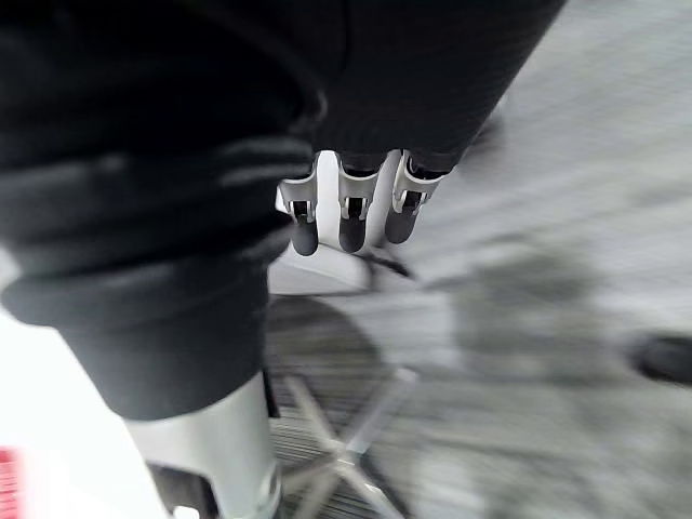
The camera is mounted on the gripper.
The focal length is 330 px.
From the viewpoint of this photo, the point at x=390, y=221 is 171 millimetres away.
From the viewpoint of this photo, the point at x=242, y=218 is 53 millimetres away.
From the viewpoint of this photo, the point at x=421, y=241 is 726 millimetres away.
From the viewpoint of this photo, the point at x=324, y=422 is 748 millimetres away.
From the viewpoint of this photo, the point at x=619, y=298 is 492 millimetres away.
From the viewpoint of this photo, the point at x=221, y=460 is 63 millimetres away.
